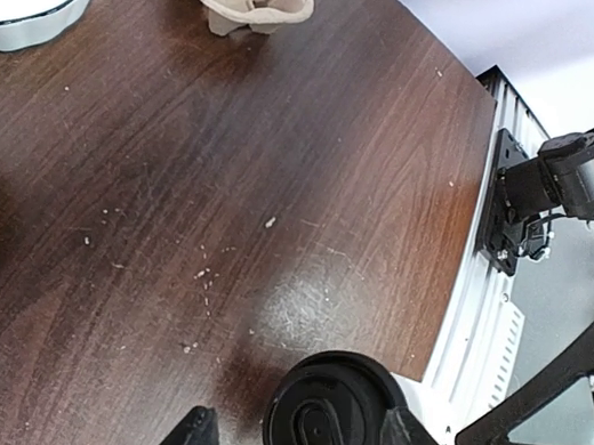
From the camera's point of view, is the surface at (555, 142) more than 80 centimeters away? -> No.
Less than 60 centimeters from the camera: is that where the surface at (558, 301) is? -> Yes.
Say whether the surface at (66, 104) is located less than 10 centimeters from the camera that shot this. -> No.
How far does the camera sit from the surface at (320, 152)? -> 30.6 centimeters.
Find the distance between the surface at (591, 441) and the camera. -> 42.7 centimeters.
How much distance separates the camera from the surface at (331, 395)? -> 17.7 centimeters.
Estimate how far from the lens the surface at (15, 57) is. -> 20.7 centimeters.
